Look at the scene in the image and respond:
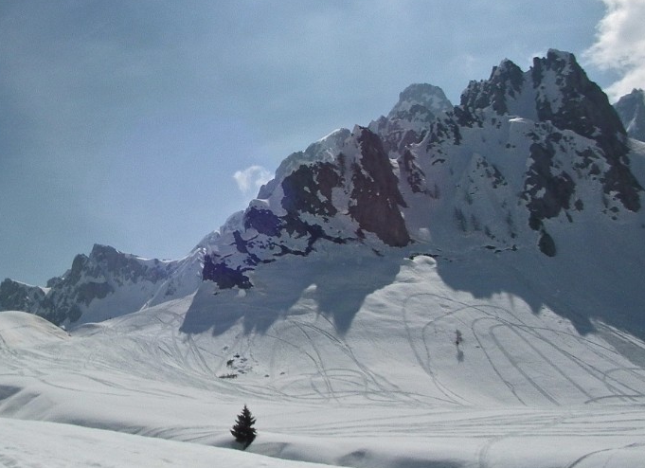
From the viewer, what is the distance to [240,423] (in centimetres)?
2998

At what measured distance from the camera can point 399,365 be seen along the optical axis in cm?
6903

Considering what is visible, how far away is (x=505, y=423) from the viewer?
135ft

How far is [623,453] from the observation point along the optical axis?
28.7 meters

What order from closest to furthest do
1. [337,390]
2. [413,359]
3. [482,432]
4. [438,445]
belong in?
[438,445] < [482,432] < [337,390] < [413,359]

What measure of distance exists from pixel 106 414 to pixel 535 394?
48284 mm

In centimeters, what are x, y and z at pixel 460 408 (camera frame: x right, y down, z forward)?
(1037, 1376, 4916)

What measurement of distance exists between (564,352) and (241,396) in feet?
141

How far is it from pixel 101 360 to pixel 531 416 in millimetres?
41051

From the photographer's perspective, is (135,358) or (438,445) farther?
(135,358)

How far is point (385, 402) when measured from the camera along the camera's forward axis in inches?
2250

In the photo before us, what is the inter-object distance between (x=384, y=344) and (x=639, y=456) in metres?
47.0

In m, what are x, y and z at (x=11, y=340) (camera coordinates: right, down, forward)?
(-32.26, 11.22, 55.86)

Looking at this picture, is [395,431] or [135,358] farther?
[135,358]

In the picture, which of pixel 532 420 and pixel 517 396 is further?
pixel 517 396

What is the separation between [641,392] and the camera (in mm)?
70525

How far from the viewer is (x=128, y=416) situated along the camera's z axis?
32468mm

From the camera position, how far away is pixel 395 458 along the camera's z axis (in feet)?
88.5

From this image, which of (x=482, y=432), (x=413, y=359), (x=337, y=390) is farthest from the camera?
(x=413, y=359)

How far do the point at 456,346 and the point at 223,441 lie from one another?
5029cm

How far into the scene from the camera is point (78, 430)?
1021 centimetres

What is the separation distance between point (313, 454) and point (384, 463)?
322 centimetres

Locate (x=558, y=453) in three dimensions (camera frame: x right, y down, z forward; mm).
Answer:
(10047, 9644, 28385)
